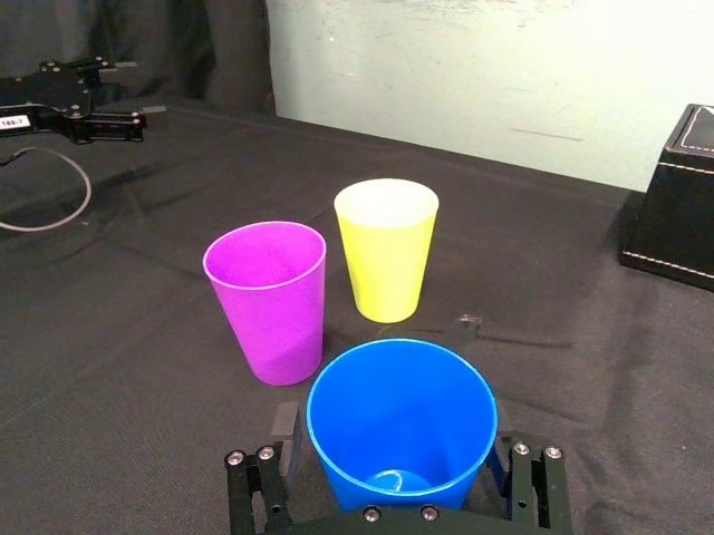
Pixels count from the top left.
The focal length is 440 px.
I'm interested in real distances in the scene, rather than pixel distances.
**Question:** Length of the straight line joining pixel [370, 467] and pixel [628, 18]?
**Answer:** 68.0 centimetres

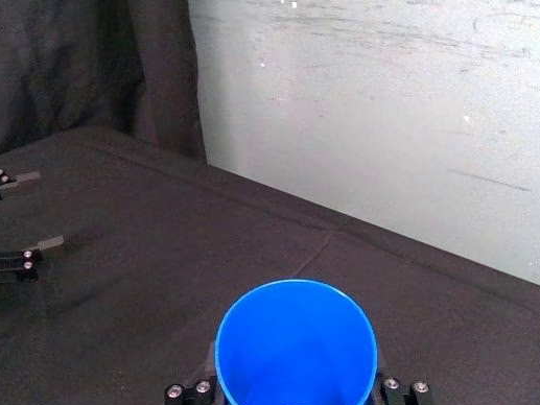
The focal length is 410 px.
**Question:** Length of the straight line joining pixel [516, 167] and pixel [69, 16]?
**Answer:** 74.4 centimetres

